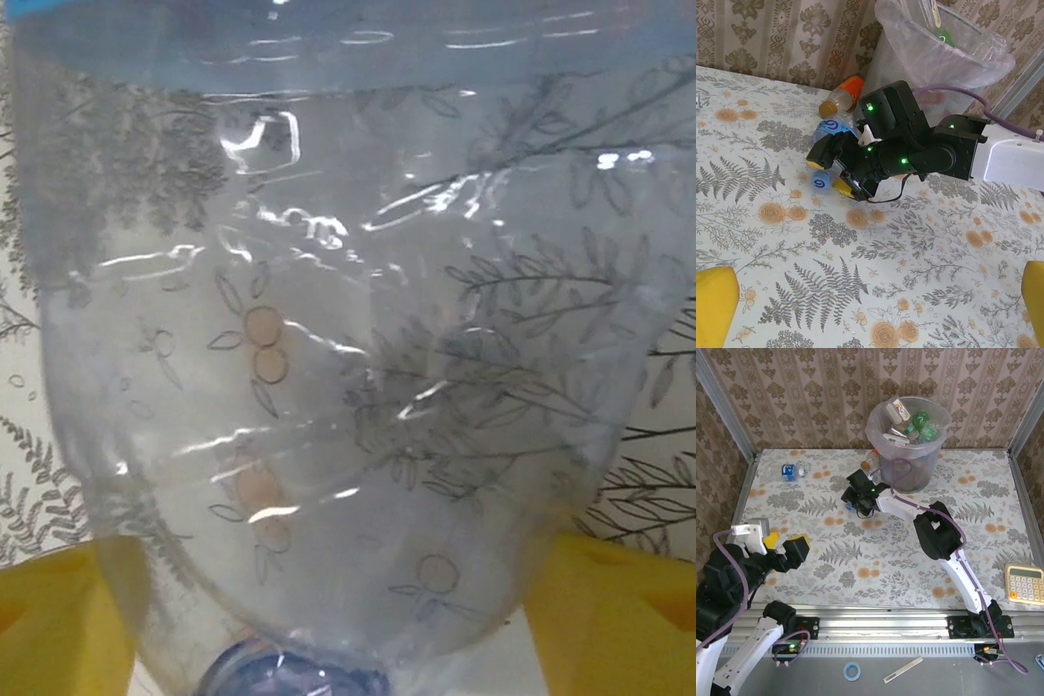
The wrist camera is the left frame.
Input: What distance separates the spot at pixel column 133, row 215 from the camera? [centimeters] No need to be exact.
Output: Maybe 13cm.
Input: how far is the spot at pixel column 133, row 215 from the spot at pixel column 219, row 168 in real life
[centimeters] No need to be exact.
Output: My estimate is 3cm.
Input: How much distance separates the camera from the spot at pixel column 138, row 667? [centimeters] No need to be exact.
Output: About 16cm.
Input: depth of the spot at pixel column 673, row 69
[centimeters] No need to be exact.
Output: About 7cm from the camera.
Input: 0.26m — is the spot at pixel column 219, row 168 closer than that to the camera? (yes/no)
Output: yes
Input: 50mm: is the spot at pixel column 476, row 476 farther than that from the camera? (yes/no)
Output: yes
